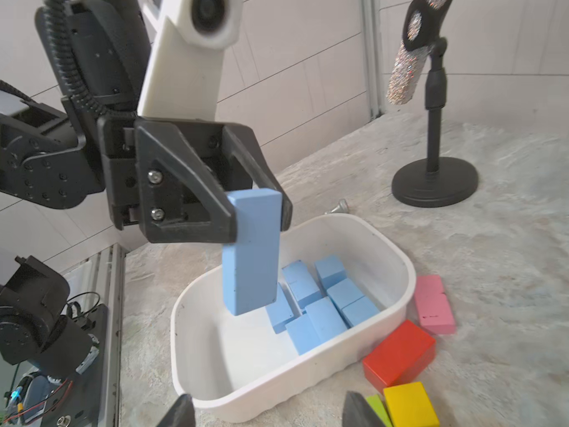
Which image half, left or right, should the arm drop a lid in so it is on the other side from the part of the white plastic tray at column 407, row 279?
left
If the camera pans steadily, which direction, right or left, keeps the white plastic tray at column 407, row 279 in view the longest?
right
